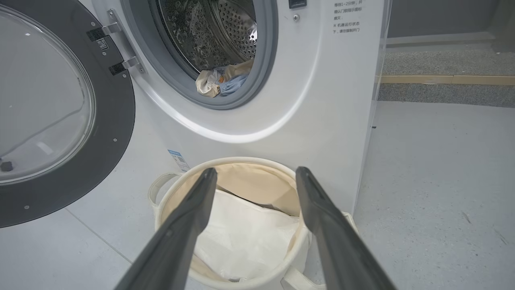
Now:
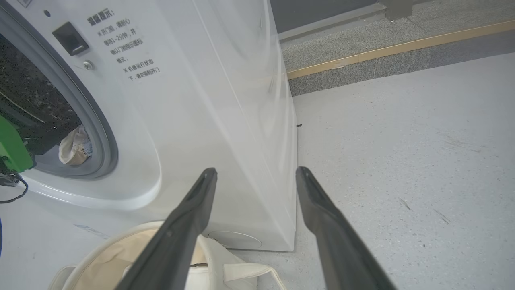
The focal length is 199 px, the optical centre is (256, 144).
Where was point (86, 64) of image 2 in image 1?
[296, 16]
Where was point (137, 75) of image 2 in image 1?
[340, 31]
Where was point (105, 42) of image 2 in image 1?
[335, 4]
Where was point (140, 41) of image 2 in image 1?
[360, 9]
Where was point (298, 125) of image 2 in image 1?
[373, 127]
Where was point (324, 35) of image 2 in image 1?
[419, 50]
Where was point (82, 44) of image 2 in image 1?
[304, 2]
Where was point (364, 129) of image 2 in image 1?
[440, 145]
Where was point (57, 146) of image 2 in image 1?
[195, 80]
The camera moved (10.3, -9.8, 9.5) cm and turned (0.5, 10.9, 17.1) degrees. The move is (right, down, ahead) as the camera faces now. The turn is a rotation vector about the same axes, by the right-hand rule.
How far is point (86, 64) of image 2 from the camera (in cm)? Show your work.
Match in image 1: (296, 16)
Lens distortion: too large to triangulate
Depth: about 17.2 cm
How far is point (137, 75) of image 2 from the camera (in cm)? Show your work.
Match in image 1: (340, 31)
Lens distortion: small
Corrected for the turn = (340, 31) rotated by (-0.5, -10.9, -17.1) degrees = (264, 25)
Disparity in x = 264 - 137 = 127 px
Pixels from centre = 264 - 256 = 8 px
Depth = (focal length * move right - pixels from centre * move ahead) / disparity = (199 * 10.3 - 8 * 9.5) / 127 = (2049.7 - 76) / 127 = 1973.7 / 127 = 15.5 cm
